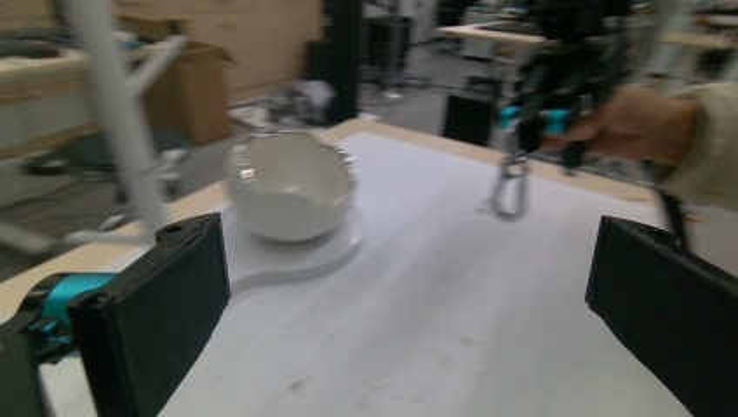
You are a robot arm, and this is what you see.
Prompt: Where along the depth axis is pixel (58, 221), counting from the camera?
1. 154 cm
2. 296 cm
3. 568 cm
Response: 1

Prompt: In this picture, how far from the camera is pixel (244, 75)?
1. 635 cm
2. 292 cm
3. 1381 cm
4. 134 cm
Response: 2

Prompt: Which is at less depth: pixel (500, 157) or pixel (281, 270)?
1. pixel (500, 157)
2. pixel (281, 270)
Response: 2

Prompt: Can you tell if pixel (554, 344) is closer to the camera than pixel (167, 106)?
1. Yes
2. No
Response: 1

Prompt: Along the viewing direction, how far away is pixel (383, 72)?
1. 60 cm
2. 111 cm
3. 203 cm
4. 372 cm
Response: 4

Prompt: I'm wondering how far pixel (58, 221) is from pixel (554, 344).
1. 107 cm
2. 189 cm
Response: 2

